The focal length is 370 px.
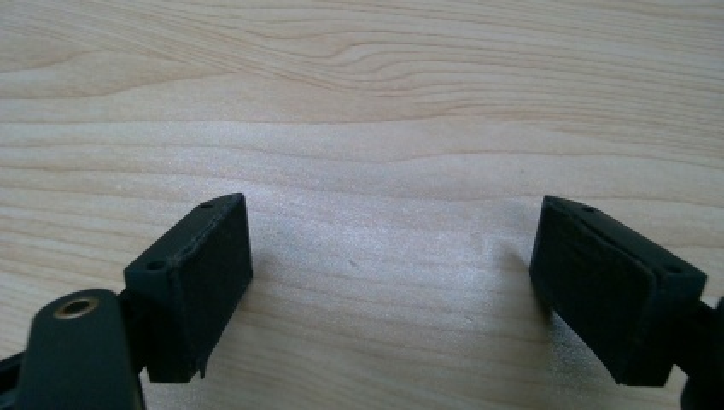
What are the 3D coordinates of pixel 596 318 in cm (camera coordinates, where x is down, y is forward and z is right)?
(2.1, 6.9, 4.4)

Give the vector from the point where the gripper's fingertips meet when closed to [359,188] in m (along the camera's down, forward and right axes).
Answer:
(-0.011, 0.003, -0.009)

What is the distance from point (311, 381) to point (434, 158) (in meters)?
0.075

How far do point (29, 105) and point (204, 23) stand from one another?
6.8 centimetres

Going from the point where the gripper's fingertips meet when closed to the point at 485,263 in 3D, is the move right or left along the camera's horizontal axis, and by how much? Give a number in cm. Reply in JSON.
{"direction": "right", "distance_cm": 2.7}

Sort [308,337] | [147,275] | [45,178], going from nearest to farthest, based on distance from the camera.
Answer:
[147,275], [308,337], [45,178]

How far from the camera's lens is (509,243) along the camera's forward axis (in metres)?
0.108

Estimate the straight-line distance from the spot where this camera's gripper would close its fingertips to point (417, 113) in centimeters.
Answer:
4.3

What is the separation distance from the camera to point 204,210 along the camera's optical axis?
8.1cm

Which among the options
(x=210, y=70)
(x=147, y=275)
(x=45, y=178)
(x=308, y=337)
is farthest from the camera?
(x=210, y=70)

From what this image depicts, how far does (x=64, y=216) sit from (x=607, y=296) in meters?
0.141

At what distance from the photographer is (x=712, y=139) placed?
12.6 centimetres

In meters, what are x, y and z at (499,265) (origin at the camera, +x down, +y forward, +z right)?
(0.017, 0.105, 0.039)

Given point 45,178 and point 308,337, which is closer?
point 308,337

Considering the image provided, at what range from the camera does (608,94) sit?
0.135 metres

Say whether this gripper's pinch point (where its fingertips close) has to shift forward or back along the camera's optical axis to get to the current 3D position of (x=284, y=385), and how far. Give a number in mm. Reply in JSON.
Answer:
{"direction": "back", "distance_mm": 22}

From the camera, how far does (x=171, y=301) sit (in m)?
0.062

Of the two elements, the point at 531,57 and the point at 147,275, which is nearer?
the point at 147,275

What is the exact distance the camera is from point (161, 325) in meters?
0.063

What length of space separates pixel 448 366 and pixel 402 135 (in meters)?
0.072

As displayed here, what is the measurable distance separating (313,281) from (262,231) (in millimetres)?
22

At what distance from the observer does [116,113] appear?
12.8cm

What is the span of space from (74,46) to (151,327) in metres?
0.136

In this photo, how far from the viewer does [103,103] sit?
0.130 m

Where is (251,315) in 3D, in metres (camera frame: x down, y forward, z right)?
(0.029, 0.098, -0.029)

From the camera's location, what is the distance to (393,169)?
119 millimetres

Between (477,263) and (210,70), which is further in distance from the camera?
(210,70)
